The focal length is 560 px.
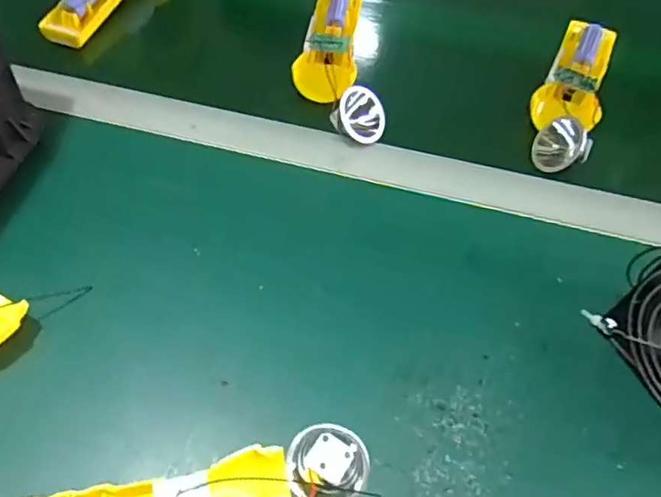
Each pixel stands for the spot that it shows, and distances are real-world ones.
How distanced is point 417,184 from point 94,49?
32.3 cm

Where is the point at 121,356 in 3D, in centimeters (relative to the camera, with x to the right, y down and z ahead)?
(-13.8, 7.1, 36.2)

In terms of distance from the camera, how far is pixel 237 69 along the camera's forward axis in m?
1.36

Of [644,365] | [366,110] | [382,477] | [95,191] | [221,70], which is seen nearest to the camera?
[382,477]

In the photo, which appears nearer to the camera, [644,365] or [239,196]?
[644,365]

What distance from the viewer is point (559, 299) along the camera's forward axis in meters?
0.38

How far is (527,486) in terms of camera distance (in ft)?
1.03

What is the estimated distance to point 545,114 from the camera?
18.75 inches

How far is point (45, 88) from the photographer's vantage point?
16.86 inches

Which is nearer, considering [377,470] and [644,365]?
[377,470]

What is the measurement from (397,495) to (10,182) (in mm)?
329

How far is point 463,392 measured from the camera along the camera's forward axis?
0.34 m

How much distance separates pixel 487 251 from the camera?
0.41m

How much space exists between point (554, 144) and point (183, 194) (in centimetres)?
28.9

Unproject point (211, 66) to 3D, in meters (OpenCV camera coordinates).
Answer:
(-0.291, -0.443, 1.361)

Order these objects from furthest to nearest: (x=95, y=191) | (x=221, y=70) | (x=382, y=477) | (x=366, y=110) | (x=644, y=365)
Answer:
(x=221, y=70)
(x=366, y=110)
(x=95, y=191)
(x=644, y=365)
(x=382, y=477)

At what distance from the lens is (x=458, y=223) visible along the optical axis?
16.45 inches

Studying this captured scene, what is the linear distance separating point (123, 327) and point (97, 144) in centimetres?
14.7

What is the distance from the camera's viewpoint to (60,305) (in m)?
0.34

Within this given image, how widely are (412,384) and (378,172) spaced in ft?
0.57

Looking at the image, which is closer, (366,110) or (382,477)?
(382,477)

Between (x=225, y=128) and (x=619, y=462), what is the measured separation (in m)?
0.35

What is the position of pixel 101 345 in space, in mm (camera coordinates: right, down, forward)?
(-149, 63, 357)
